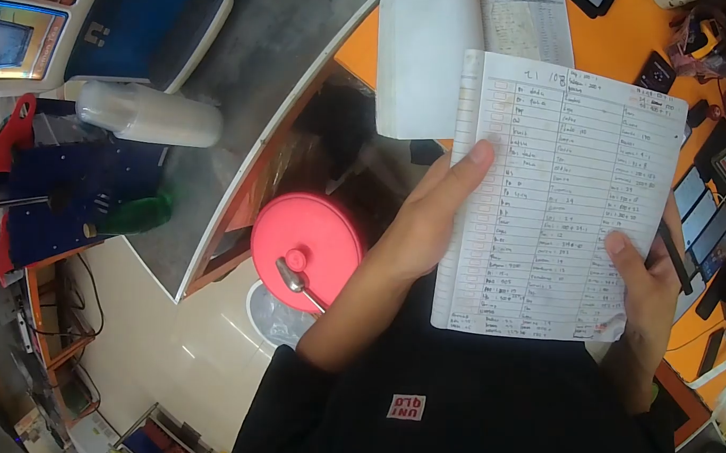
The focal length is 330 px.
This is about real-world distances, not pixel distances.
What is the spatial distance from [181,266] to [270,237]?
26.7cm

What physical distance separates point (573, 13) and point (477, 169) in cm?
53.6

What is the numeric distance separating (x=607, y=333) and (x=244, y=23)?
0.80 meters

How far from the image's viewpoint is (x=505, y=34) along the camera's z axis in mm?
463

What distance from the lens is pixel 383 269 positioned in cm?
24.3

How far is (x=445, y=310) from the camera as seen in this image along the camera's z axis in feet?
0.80

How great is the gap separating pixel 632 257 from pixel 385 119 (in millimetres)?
457

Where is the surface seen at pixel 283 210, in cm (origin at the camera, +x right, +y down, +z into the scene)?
(-21.4, -3.9, 86.2)

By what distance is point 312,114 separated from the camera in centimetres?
95.8

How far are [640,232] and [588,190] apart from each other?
6.2cm

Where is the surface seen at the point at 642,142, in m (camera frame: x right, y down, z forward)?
(0.193, -0.056, 0.161)

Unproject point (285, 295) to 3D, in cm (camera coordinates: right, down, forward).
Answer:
(-22.8, 20.0, 91.4)

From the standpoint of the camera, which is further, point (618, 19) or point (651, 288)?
point (618, 19)

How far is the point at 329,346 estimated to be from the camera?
325 millimetres

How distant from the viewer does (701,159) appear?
1.355 ft

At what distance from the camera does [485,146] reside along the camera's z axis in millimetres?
181

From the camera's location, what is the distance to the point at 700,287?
0.47 meters

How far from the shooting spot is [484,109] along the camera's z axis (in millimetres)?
185

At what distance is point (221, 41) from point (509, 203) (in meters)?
0.71
